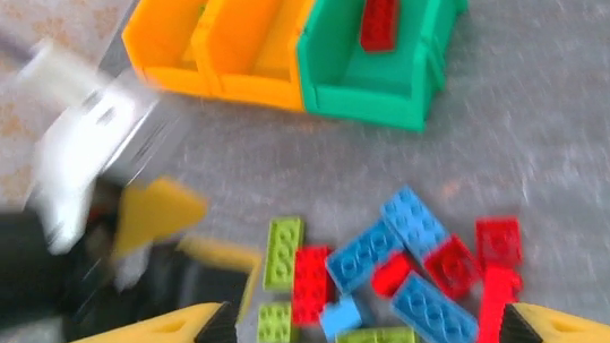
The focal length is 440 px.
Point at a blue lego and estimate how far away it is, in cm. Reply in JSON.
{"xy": [435, 316], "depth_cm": 32.9}
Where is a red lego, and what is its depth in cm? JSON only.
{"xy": [379, 22], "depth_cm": 44.4}
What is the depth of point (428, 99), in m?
0.396
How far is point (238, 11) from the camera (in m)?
0.477
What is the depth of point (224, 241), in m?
0.444
